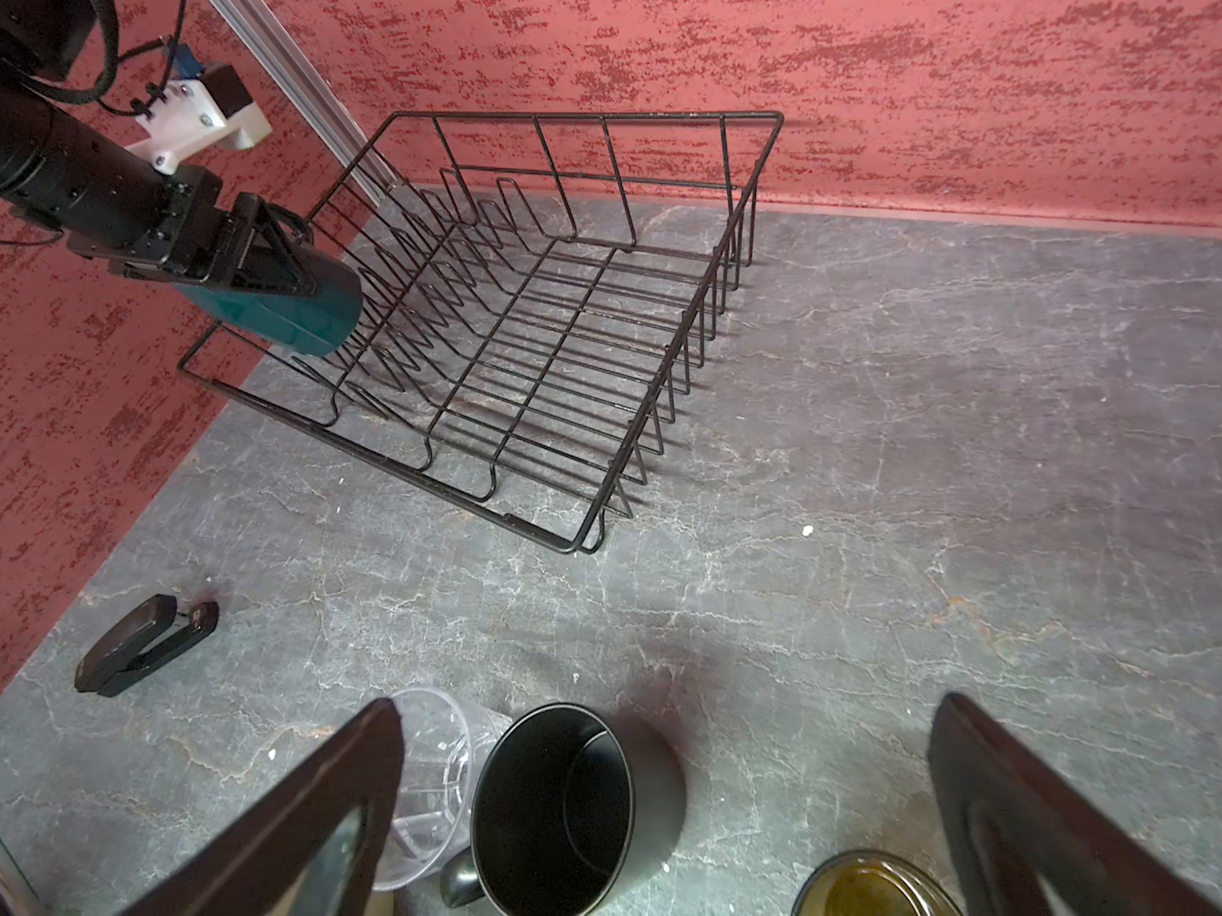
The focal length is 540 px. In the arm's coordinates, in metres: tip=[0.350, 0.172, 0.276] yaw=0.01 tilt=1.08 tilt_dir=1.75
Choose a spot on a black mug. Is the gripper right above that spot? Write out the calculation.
Black mug: at (579, 790)
Going straight down, the gripper lands at: (799, 788)
Offset right in the image ≈ -0.130 m
Offset up in the image ≈ -0.002 m
Image right, in the arm's axes = (cos(yaw), sin(yaw)) = (cos(0.01), sin(0.01)) = (1.000, 0.010)
Image up, in the arm's axes = (-sin(yaw), cos(yaw)) = (-0.010, 1.000)
Move = offset right * image right + offset up * image up = -0.130 * (1.000, 0.010) + (-0.002) * (-0.010, 1.000) = (-0.130, -0.003) m
Goal = tip + move = (0.350, 0.172) + (-0.130, -0.003) = (0.220, 0.169) m
Length of the move = sqrt((-0.130)^2 + (-0.003)^2) = 0.130 m
Lined up (within 0.02 m)? 0.130 >= 0.02, so no
